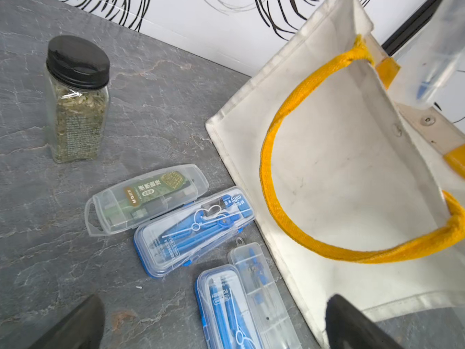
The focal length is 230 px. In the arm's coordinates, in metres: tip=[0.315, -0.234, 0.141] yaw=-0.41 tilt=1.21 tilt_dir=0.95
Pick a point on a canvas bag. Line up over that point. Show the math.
Canvas bag: at (357, 183)
Where the gripper would land: (135, 337)
Offset right in the image ≈ 0.193 m
Offset up in the image ≈ 0.135 m
Image right, in the arm's axes = (cos(yaw), sin(yaw)) = (cos(-0.41), sin(-0.41)) = (0.917, -0.399)
Image up, in the arm's axes = (-sin(yaw), cos(yaw)) = (0.399, 0.917)
Move = offset right * image right + offset up * image up = 0.193 * (0.917, -0.399) + 0.135 * (0.399, 0.917) = (0.231, 0.047) m
New position = tip + move = (0.315, -0.234) + (0.231, 0.047) = (0.546, -0.187) m
Distance to move = sqrt(0.231^2 + 0.047^2) = 0.236 m
Lined up already (within 0.02 m)? 0.236 >= 0.02, so no
